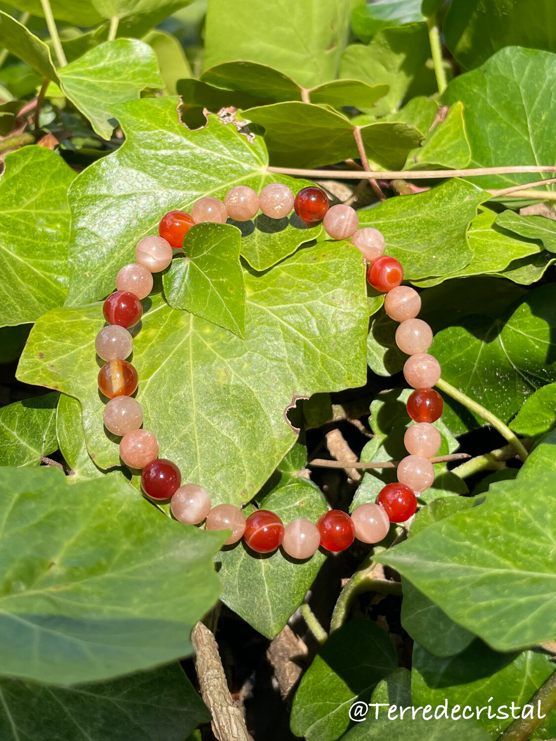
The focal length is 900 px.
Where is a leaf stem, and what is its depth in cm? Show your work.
Pixel: (485, 416)
Endpoints: (439, 379), (528, 453)
Size in pixels = sqrt((528 - 439)^2 + (453 - 379)^2) = 116 px
Physical size: about 1.9 cm
Depth = focal length * physical size / size in pixels = 900 * 1.9 / 116 = 14.7 cm
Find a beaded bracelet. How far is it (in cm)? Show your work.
Pixel: (169, 473)
Endpoints: (166, 216), (373, 542)
Size in pixels = sqrt((373 - 166)^2 + (542 - 216)^2) = 386 px
Physical size: about 6.2 cm
Depth = focal length * physical size / size in pixels = 900 * 6.2 / 386 = 14.5 cm
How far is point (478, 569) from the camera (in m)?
0.119
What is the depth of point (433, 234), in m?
0.153
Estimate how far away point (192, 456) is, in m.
0.142
